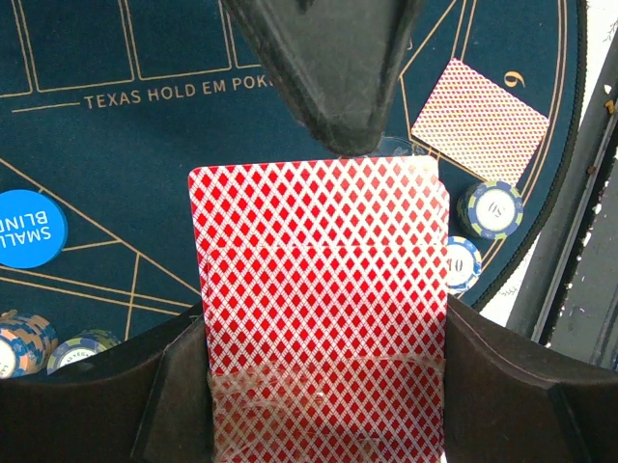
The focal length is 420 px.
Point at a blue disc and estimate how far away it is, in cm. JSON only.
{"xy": [21, 221], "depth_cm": 25.9}
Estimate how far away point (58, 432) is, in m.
0.052
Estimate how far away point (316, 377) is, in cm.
10.9
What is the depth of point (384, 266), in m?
0.109
